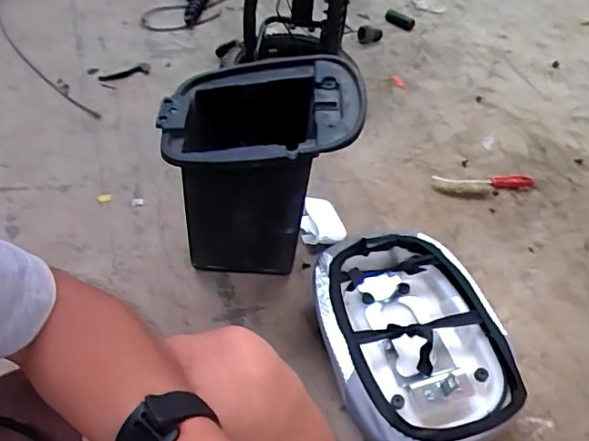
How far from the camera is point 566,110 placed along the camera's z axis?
1347mm

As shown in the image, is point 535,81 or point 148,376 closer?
point 148,376

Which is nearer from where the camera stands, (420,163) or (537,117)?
(420,163)

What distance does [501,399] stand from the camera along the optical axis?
760 mm

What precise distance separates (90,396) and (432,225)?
84.5cm

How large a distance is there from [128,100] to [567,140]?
1.02m

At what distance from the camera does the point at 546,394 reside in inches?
33.53

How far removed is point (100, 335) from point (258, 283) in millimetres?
588

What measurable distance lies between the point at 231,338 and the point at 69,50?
1.15 meters

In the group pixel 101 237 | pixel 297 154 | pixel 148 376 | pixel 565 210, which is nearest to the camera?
pixel 148 376

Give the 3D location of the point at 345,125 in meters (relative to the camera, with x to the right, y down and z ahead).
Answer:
(0.069, -0.129, 0.723)

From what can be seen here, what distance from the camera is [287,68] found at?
0.81m

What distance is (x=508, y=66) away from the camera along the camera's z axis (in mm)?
1420

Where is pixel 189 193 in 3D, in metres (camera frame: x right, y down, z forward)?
(-0.154, -0.039, 0.781)

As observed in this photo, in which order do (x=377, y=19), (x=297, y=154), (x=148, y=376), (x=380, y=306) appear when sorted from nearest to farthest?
(x=148, y=376)
(x=297, y=154)
(x=380, y=306)
(x=377, y=19)

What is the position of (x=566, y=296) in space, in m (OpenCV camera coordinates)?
(0.499, 0.140, 0.979)

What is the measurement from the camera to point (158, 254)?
0.97 m

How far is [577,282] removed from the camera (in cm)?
100.5

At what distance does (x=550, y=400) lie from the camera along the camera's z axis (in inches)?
33.37

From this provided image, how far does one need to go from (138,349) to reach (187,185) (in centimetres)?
43.2

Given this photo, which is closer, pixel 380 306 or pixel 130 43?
pixel 380 306

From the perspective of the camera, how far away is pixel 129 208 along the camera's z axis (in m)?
1.02

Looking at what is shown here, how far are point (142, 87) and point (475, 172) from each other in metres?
0.77
